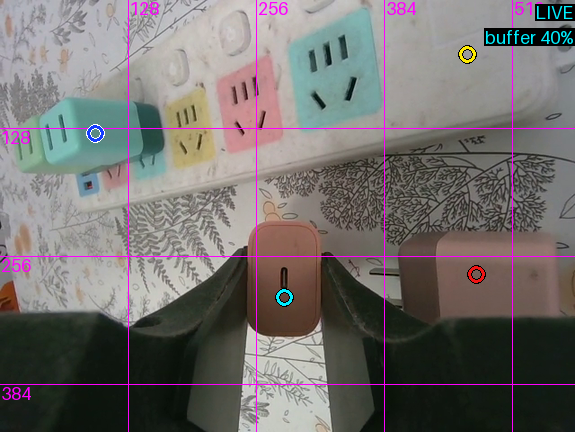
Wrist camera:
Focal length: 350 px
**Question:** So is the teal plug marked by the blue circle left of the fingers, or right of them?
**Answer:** left

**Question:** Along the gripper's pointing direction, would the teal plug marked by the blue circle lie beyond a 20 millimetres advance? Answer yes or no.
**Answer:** Yes.

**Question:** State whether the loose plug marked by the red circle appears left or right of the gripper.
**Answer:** right

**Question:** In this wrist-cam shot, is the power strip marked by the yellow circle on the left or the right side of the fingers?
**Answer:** right

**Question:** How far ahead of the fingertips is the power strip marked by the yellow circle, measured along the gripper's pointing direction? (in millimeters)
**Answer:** 15

